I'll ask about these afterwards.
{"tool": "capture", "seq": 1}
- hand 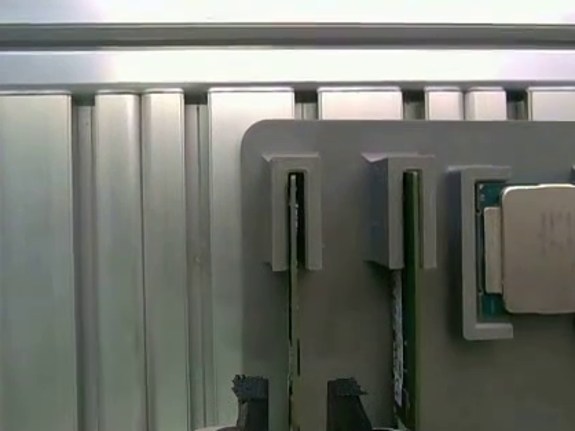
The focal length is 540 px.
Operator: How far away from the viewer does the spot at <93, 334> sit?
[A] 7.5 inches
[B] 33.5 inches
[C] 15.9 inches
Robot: A
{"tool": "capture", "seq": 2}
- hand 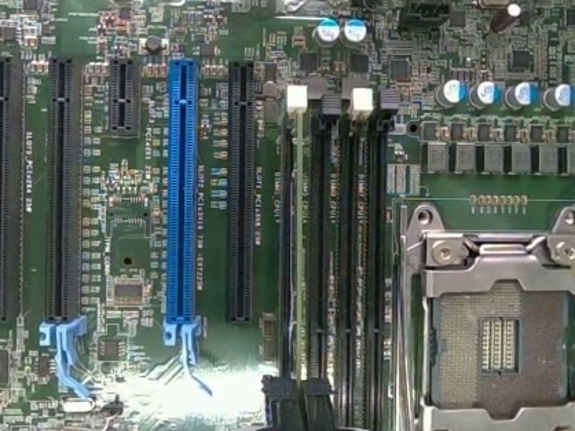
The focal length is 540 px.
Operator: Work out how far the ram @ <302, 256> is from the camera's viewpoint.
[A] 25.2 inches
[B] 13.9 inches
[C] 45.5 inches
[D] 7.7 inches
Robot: D
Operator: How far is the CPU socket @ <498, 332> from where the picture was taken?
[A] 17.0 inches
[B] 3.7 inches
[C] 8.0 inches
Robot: C
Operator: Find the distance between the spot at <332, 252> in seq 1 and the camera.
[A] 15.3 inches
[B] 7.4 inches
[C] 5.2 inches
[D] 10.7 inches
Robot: B
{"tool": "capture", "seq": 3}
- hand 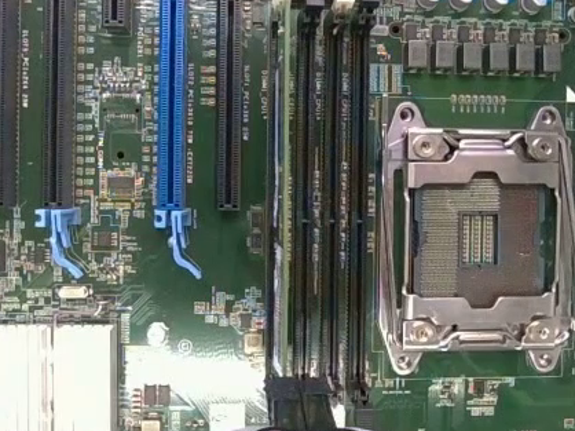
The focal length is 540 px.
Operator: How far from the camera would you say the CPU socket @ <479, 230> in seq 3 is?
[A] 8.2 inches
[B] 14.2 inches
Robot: A
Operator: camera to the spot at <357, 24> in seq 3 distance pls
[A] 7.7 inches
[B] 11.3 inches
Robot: A
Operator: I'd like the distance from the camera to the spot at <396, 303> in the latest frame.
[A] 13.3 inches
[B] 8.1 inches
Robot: B
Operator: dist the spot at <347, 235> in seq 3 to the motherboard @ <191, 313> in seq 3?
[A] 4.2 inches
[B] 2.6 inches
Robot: B
